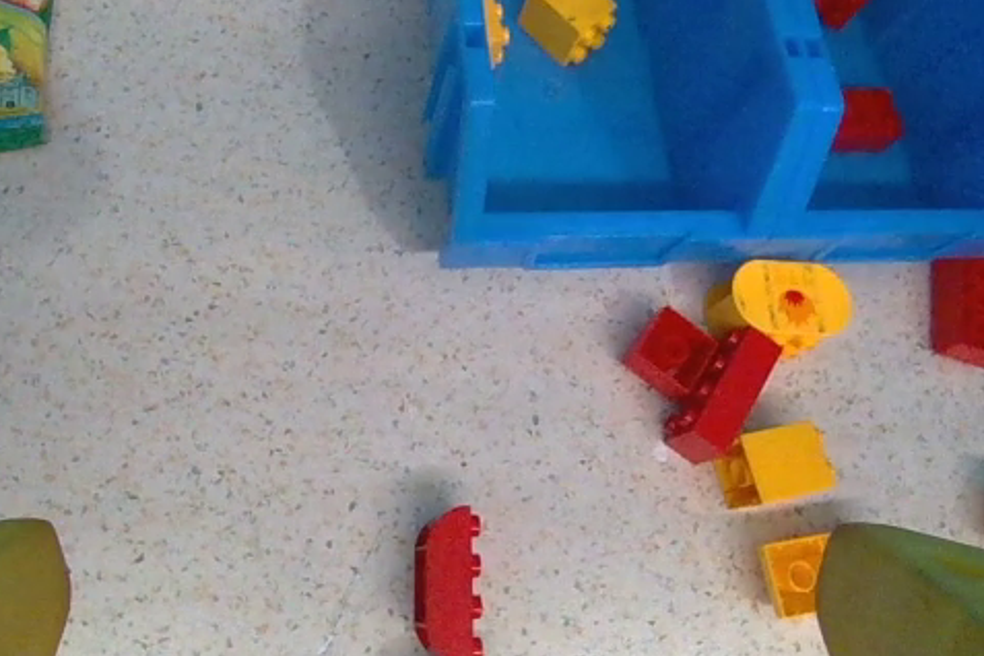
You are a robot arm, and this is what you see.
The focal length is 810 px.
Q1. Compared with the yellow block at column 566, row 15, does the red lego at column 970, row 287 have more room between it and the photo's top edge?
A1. yes

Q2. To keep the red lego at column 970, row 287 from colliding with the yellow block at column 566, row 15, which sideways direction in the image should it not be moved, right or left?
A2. left

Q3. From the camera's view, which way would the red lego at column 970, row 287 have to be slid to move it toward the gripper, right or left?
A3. left

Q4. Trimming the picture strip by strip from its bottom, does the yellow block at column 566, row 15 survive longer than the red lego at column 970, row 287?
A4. yes

